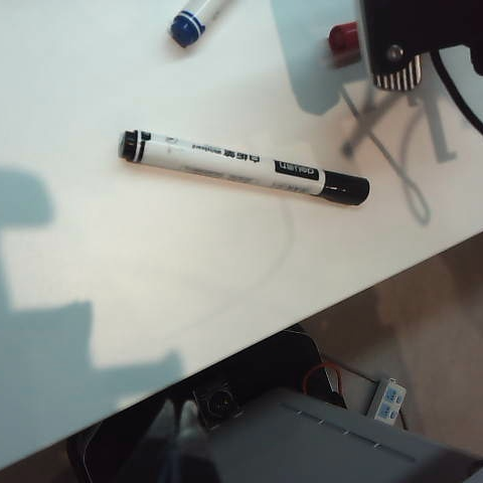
I need to line up with the black marker seen at (147,148). How far sideways? Tell me briefly.

Probably 1.1in to the left.

In this image, how far are the gripper's fingertips from the blue marker seen at (196,15)? Tell me briefly.

About 8.1in straight-line.

What's the range from the camera to the black marker seen at (147,148)? Tell me briefly.

I'd say 8.8in.

